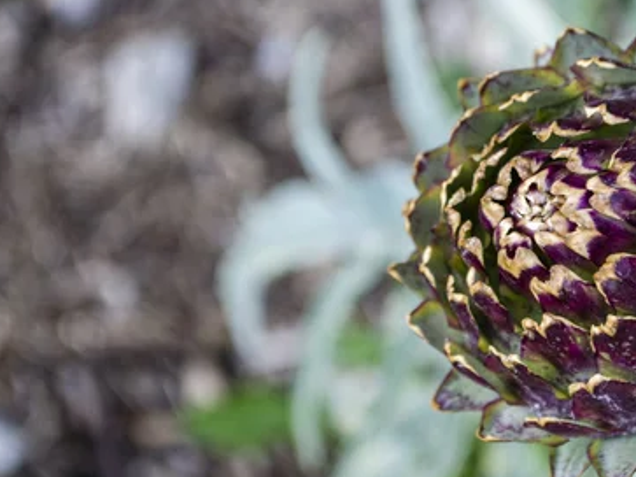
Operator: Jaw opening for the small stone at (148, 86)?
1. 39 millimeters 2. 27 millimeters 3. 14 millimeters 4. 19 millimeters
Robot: 1
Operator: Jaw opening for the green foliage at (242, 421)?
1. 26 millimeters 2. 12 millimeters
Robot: 1
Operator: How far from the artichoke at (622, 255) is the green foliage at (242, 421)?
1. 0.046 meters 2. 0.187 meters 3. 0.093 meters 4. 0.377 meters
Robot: 4
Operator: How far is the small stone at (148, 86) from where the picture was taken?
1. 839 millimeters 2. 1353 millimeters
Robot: 1
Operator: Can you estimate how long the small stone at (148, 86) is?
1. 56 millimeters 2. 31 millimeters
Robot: 1
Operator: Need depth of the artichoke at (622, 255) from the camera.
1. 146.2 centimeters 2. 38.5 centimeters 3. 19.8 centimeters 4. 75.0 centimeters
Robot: 2
